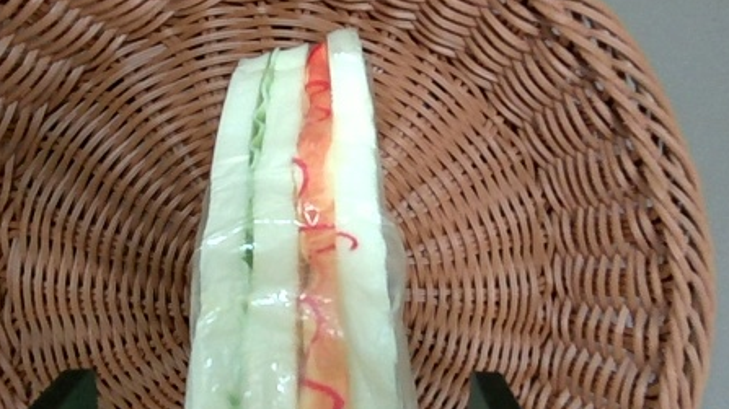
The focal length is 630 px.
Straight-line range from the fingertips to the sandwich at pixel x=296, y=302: 26 millimetres.
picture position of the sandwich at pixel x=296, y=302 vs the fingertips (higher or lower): Higher.
